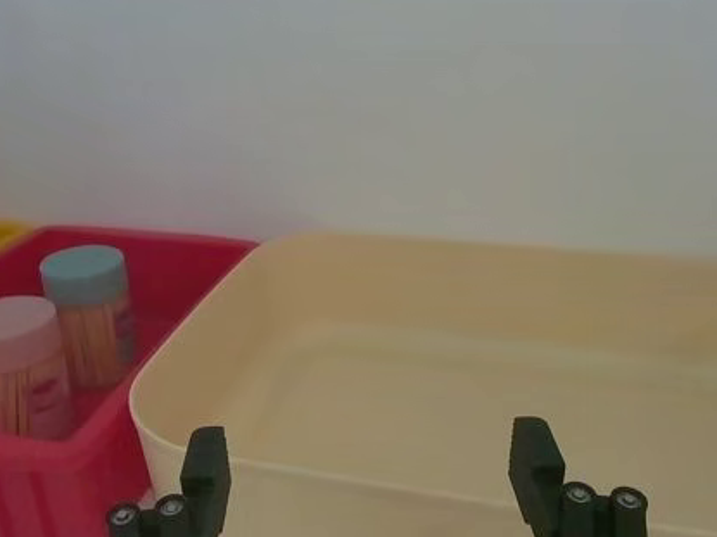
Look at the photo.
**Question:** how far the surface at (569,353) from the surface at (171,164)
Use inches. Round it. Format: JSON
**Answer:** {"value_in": 11}

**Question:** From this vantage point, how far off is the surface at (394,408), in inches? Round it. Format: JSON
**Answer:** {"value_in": 15}

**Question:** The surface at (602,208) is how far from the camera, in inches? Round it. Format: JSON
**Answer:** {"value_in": 15}

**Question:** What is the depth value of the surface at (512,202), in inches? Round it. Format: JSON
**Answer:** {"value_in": 16}

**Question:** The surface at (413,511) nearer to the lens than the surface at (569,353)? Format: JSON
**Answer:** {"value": true}

